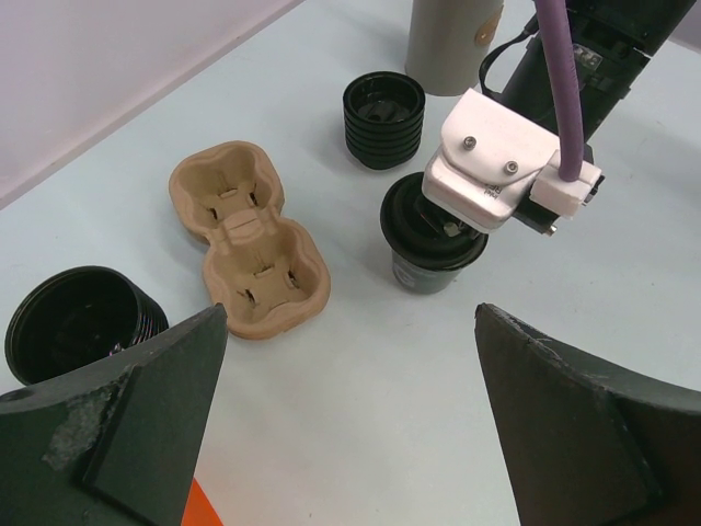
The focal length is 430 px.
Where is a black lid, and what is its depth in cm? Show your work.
Pixel: (420, 230)
Edges: (388, 192), (464, 266)
Size in pixels = sqrt((464 - 388)^2 + (266 - 192)^2) = 106 px
True size ≈ 9.1 cm
Depth = focal length * true size / size in pixels = 430 * 9.1 / 106 = 36.9 cm
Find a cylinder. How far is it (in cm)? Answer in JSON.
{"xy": [451, 33], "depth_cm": 49.3}
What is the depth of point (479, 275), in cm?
45.2
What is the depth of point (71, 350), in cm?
33.7
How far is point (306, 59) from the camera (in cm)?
60.2
